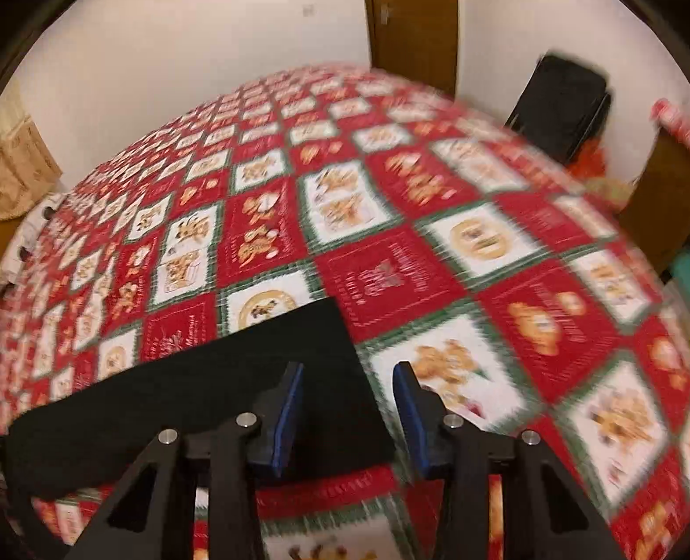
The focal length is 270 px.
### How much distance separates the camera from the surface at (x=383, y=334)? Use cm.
18.3 centimeters.

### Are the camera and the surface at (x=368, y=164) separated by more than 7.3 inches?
Yes.

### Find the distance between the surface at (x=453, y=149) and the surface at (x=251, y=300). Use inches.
13.1 inches.

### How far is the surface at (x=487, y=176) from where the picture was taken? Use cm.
28.4 centimeters.

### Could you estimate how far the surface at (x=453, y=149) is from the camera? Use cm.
33.5 centimeters.

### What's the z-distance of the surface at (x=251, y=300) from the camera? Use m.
0.225 meters.

